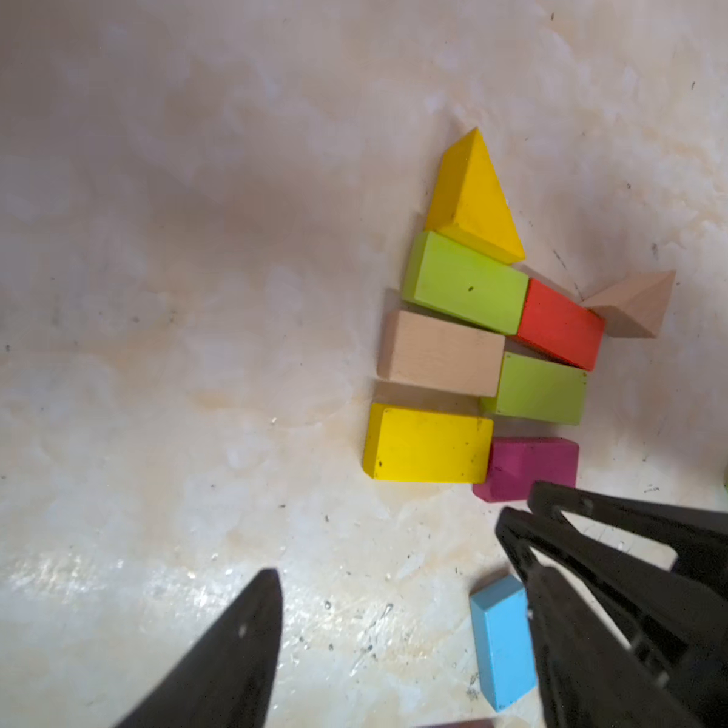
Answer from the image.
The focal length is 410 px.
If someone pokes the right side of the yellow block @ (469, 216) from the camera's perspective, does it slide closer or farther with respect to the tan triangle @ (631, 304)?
farther

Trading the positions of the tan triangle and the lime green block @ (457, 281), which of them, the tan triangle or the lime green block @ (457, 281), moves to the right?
the lime green block

